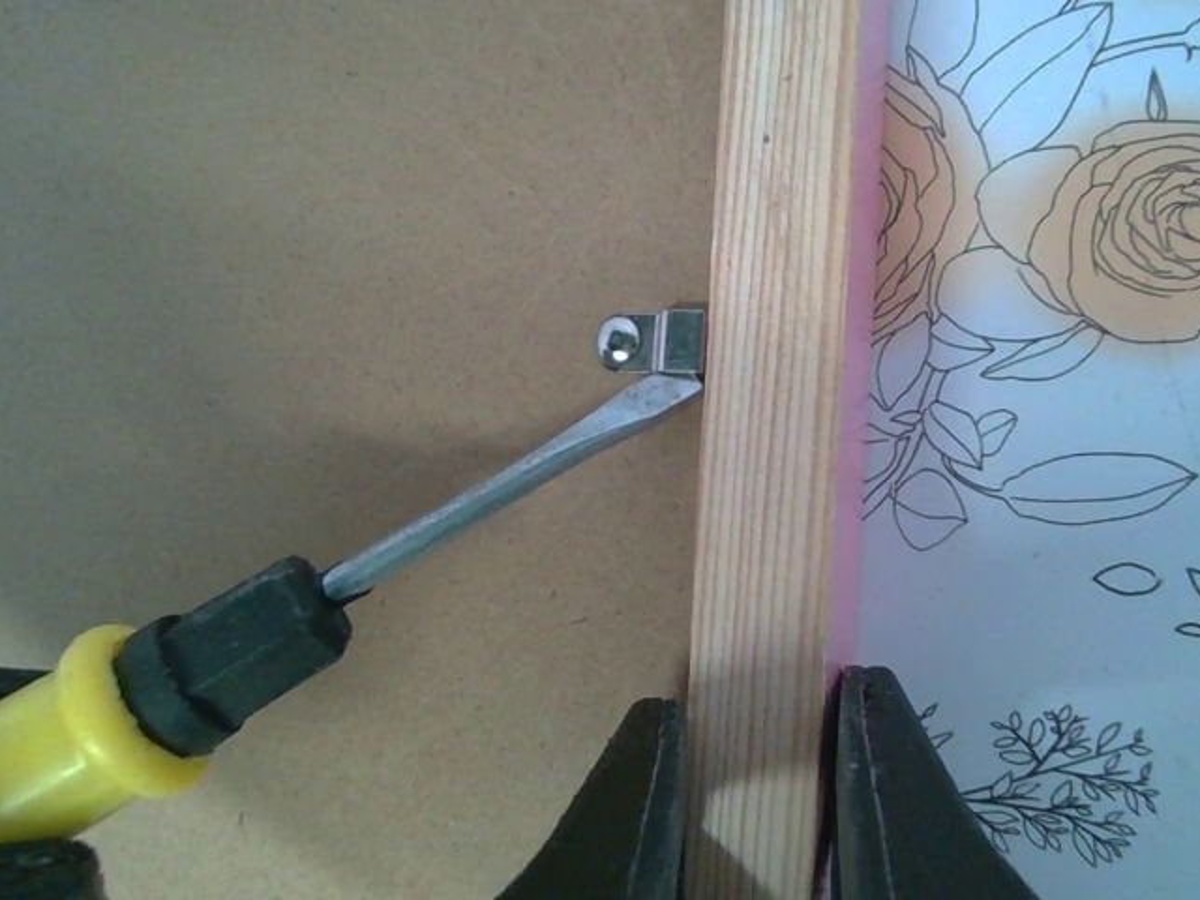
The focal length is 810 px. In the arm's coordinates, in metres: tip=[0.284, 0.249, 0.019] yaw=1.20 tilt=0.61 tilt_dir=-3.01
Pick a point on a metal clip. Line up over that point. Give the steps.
Metal clip: at (651, 342)
Where the gripper would land: (722, 743)
Offset right in the image ≈ -0.008 m
Offset up in the image ≈ 0.048 m
Image right, in the arm's axes = (cos(yaw), sin(yaw)) = (cos(1.20), sin(1.20)) = (0.362, 0.932)
Image up, in the arm's axes = (-sin(yaw), cos(yaw)) = (-0.932, 0.362)
Move = offset right × image right + offset up × image up = -0.008 × (0.362, 0.932) + 0.048 × (-0.932, 0.362) = (-0.048, 0.010) m
Target = tip + move = (0.284, 0.249) + (-0.048, 0.010) = (0.236, 0.259) m
Distance to move = √((-0.048)² + 0.010²) = 0.049 m
Lined up to begin with (within 0.02 m)? 0.049 ≥ 0.02, so no
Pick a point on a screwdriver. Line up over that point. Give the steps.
Screwdriver: at (98, 739)
Where the gripper would land: (722, 743)
Offset right in the image ≈ -0.050 m
Offset up in the image ≈ 0.005 m
Image right, in the arm's axes = (cos(yaw), sin(yaw)) = (cos(1.20), sin(1.20)) = (0.362, 0.932)
Image up, in the arm's axes = (-sin(yaw), cos(yaw)) = (-0.932, 0.362)
Move = offset right × image right + offset up × image up = -0.050 × (0.362, 0.932) + 0.005 × (-0.932, 0.362) = (-0.023, -0.045) m
Target = tip + move = (0.284, 0.249) + (-0.023, -0.045) = (0.261, 0.204) m
Distance to move = √((-0.023)² + (-0.045)²) = 0.051 m
Lined up to begin with (within 0.02 m)? 0.051 ≥ 0.02, so no
